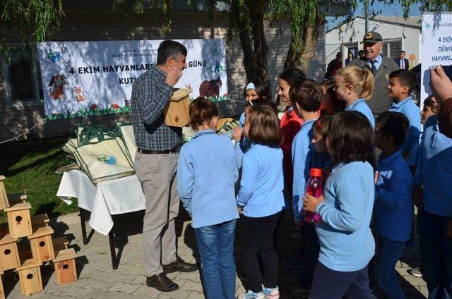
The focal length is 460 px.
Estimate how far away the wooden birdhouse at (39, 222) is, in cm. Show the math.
Opposite edges: (31, 222), (49, 222)
True size ~ 17.2 cm
Size in the image = 49 - 31 = 18 px
Depth = focal length * true size / size in the image = 460 * 17.2 / 18 = 439.6 cm
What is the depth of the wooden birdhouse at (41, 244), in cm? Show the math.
Opposite edges: (41, 227), (41, 262)
True size ~ 32.3 cm
Size in the image = 262 - 227 = 35 px
Depth = focal length * true size / size in the image = 460 * 32.3 / 35 = 424.5 cm
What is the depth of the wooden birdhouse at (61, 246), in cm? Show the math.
Opposite edges: (52, 238), (56, 256)
True size ~ 18.4 cm
Size in the image = sqrt((56 - 52)**2 + (256 - 238)**2) = 18 px
Depth = focal length * true size / size in the image = 460 * 18.4 / 18 = 470.2 cm
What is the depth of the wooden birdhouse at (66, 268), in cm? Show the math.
Opposite edges: (65, 249), (65, 284)
True size ~ 32.7 cm
Size in the image = 284 - 249 = 35 px
Depth = focal length * true size / size in the image = 460 * 32.7 / 35 = 429.8 cm
